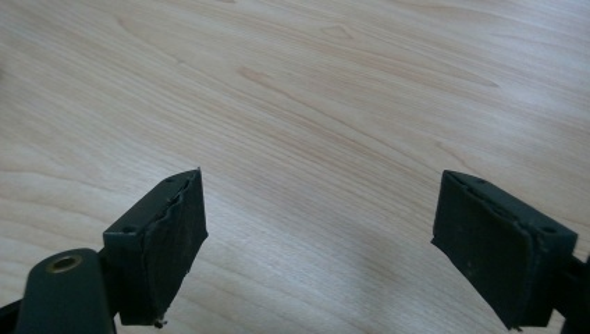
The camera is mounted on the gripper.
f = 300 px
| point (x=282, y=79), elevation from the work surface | 0.0 centimetres |
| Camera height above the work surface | 13.1 centimetres |
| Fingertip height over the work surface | 2.9 centimetres |
